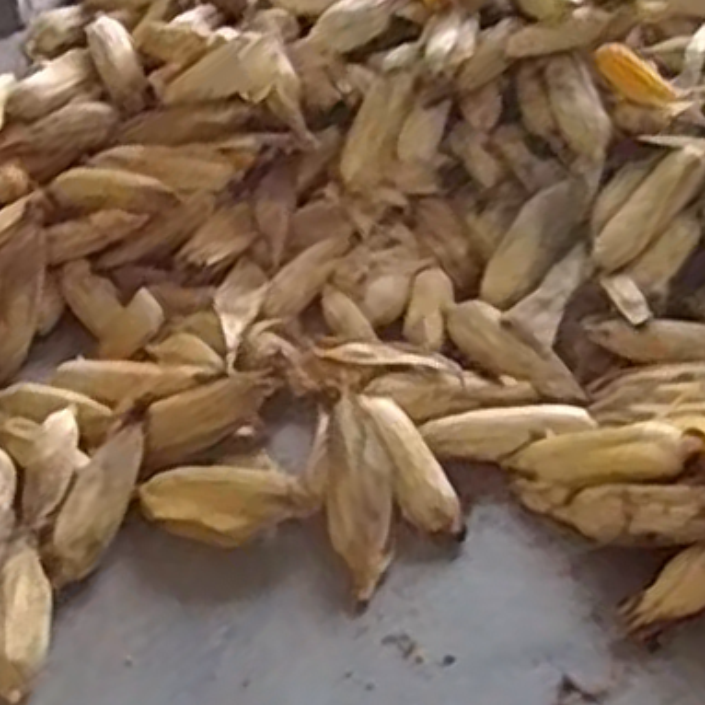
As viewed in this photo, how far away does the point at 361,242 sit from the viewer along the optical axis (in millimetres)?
1637

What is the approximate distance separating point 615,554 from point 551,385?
0.242 meters

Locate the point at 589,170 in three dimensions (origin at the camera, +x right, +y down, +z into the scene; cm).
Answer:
(30.0, -23.0, 158.6)

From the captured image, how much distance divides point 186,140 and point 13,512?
0.606 meters

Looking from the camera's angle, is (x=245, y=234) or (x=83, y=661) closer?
(x=83, y=661)

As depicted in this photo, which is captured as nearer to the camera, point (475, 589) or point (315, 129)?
point (475, 589)

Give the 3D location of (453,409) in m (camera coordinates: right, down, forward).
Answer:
(0.114, 0.065, 1.400)

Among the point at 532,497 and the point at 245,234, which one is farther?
the point at 245,234

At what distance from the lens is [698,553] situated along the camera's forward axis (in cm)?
121.5

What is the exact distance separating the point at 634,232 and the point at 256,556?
0.633 meters

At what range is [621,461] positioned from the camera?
1.290 meters

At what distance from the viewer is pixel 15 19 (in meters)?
1.827

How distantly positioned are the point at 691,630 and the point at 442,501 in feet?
0.933

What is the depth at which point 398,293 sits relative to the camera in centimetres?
156.2

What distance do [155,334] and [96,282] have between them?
0.109 m

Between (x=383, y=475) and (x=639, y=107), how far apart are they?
2.063 feet

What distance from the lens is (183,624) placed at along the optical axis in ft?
4.064

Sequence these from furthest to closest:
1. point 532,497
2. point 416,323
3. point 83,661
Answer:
point 416,323 → point 532,497 → point 83,661

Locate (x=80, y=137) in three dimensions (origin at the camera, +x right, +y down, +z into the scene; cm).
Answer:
(-36.8, -29.1, 165.7)

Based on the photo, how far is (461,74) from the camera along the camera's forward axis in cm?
162.2

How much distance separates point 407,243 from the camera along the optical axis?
1.628 m

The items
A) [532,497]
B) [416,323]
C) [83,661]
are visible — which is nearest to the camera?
[83,661]

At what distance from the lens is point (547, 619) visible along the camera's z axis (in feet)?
4.017
